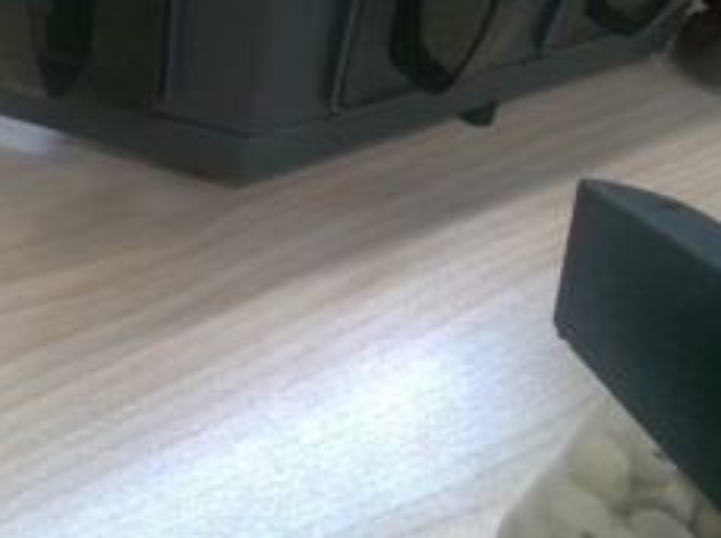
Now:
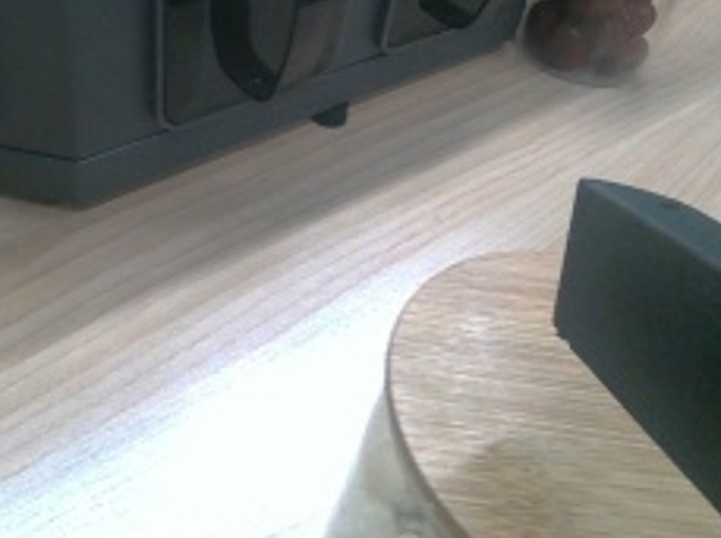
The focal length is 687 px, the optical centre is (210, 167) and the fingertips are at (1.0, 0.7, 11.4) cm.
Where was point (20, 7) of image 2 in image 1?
out of view
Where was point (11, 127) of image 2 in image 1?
[191, 100]
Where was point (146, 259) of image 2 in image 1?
[305, 239]
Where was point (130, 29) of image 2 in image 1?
[324, 12]
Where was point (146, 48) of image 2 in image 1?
[333, 32]
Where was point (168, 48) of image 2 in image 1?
[355, 33]
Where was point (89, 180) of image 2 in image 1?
[256, 158]
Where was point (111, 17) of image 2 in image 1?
out of view
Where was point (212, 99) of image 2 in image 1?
[384, 86]
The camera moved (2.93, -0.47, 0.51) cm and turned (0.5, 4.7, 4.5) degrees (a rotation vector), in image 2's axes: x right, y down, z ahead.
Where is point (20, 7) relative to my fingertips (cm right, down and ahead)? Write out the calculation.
Match in image 1: out of view, so can't triangulate
Estimated depth ≈ 14.9 cm
Right of the camera = (x - centre x) * depth / focal length = (20 - 210) * 14.9 / 687 = -4.1 cm
Down from the camera = (y - centre y) * depth / focal length = (7 - 167) * 14.9 / 687 = -3.5 cm
Offset = (right, down, depth) - fingertips = (-4.1, -3.5, 14.9) - (1.0, 0.7, 11.4) = (-5.1, -4.2, 3.5) cm
Between the fingers? no
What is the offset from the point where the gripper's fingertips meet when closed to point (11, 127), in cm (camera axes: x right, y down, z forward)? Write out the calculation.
Match in image 1: (191, 100)
Lens distortion: small
Without the rotation = (191, 100) rotated by (-0.5, -4.7, -4.5) degrees = (129, 110)
Shift in x = 129 - 11 = 118 px
Pixels from centre = 129 - 210 = -81 px
Depth = (focal length * move right - pixels from centre * move ahead) / shift = (687 * 2.93 - (-81) * 0.51) / 118 = (2012.91 - (-41.31)) / 118 = 2054.22 / 118 = 17.4 cm
Right of the camera = (x - centre x) * depth / focal length = (11 - 210) * 17.4 / 687 = -5.0 cm
Down from the camera = (y - centre y) * depth / focal length = (127 - 167) * 17.4 / 687 = -1.0 cm
Offset = (right, down, depth) - fingertips = (-5.0, -1.0, 17.4) - (1.0, 0.7, 11.4) = (-6.0, -1.7, 6.0) cm
Between the fingers? no
